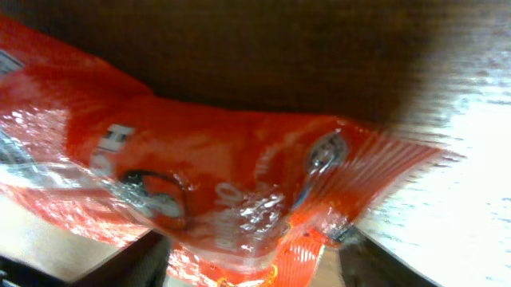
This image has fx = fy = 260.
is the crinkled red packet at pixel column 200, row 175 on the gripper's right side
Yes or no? no
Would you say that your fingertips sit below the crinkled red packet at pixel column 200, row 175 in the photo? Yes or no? yes
